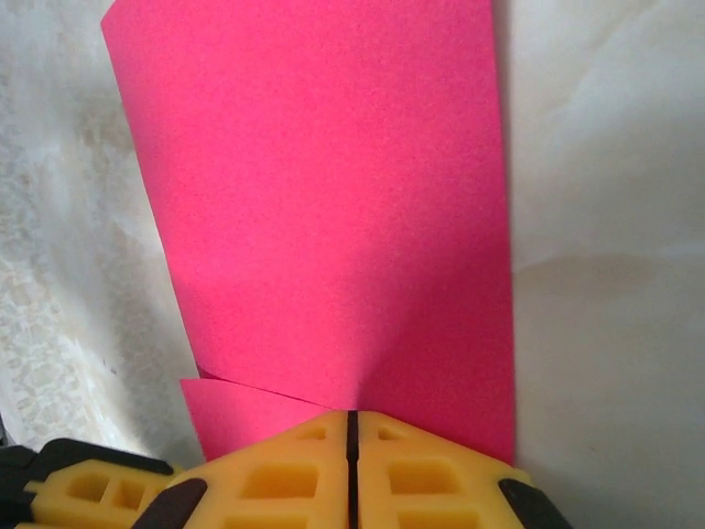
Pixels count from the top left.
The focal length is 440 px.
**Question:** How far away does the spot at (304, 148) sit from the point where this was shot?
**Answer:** approximately 8.5 cm

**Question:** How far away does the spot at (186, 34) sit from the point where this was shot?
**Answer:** approximately 10.0 cm

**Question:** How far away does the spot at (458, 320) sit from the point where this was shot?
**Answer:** approximately 7.1 cm

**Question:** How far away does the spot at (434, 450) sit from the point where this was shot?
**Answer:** approximately 7.2 cm

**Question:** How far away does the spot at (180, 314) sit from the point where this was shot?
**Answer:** approximately 13.9 cm

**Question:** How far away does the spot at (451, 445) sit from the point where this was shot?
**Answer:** approximately 7.3 cm

